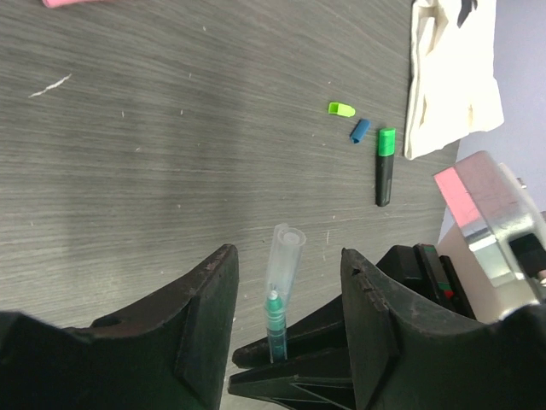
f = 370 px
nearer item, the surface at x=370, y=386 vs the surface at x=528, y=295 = surface at x=370, y=386
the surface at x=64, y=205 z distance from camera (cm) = 23.2
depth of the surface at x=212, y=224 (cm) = 31.5
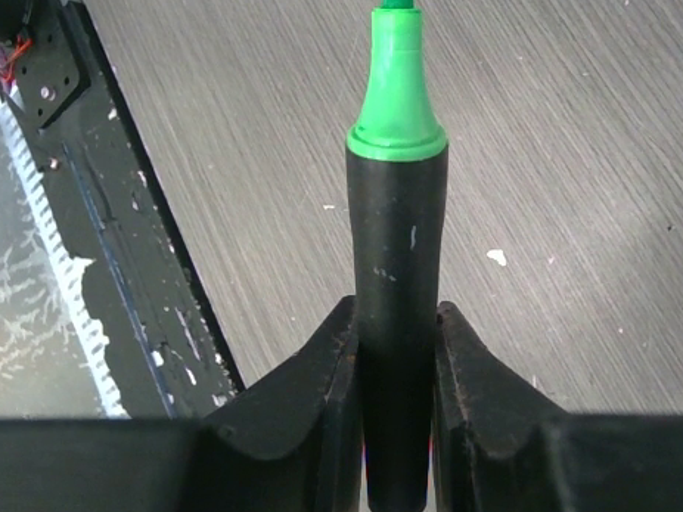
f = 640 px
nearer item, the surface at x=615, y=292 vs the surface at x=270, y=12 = surface at x=615, y=292
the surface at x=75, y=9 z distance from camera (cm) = 49.7
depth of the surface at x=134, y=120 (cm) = 46.7
